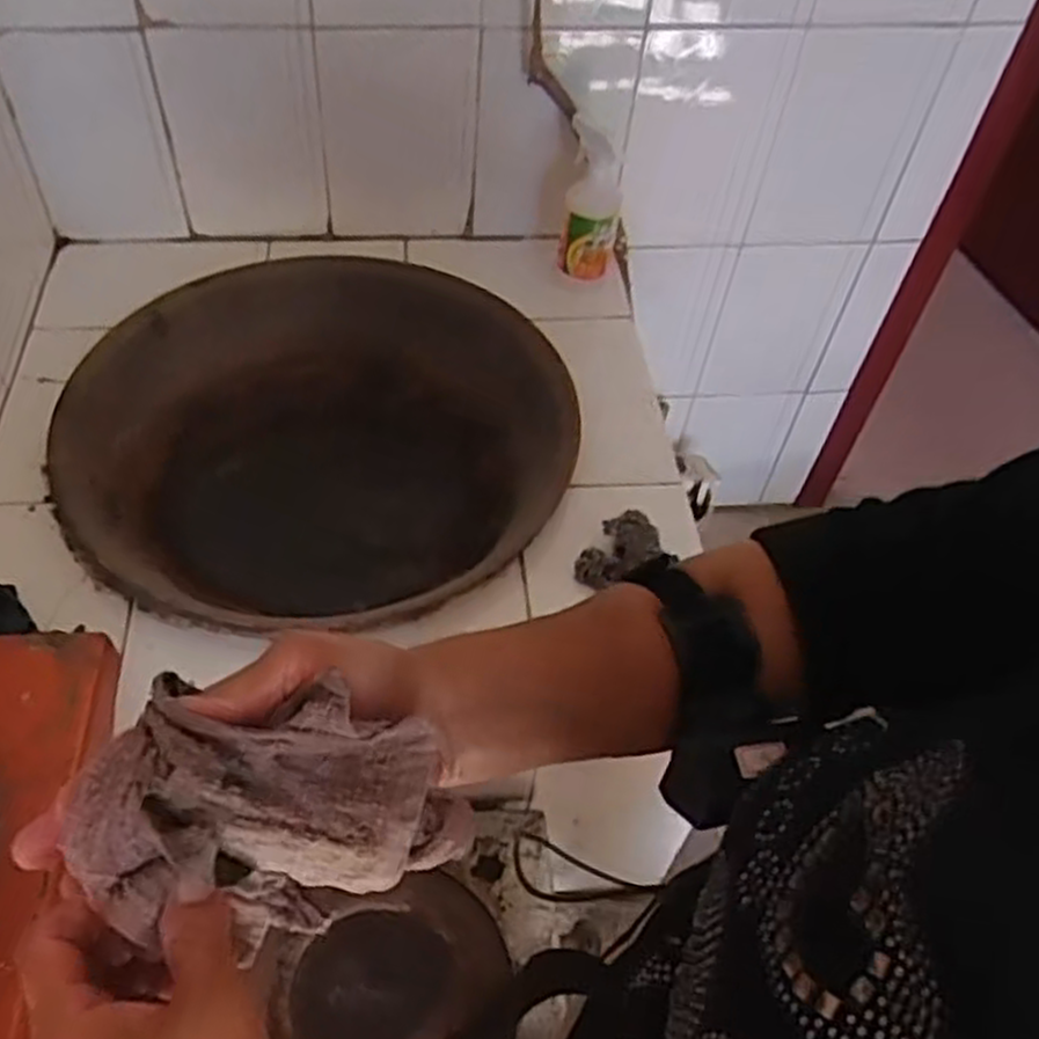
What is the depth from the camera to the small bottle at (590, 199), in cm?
117.6
